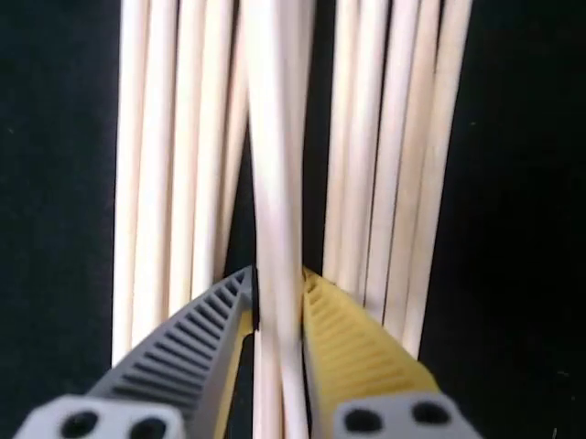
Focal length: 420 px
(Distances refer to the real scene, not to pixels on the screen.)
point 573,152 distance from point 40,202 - 169 mm
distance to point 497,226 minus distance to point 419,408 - 54 mm
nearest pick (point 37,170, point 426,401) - point 426,401
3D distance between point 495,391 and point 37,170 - 181 mm
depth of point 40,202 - 143 mm
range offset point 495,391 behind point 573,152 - 35 mm
